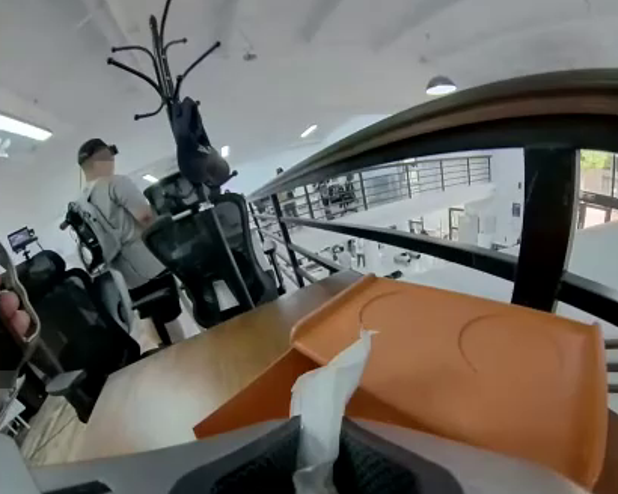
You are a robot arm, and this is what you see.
Find which of the spot at pixel (461, 359) and the spot at pixel (484, 130) lies farther from the camera. spot at pixel (484, 130)
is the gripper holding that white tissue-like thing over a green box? the box under the white tissue-like thing is orange, not green.
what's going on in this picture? a gripper holds something white and papery over a box on a wooden desk, with office chairs, a person in a cap and a railing overlooking a lower floor in the background.
How far is it from the spot at pixel (484, 130) over to the spot at pixel (461, 359), in millimetres? Digits only. 260
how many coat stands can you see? just one
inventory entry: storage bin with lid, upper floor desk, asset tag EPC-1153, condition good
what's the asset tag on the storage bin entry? the asset tag is EPC-1153.
Which is further off, the open orange box at (481, 368) or the spot at pixel (279, 333)? spot at pixel (279, 333)
If I drew a straight line from the open orange box at (481, 368) to the spot at pixel (152, 145), how long would it be, in millimetres? Digits only. 5287
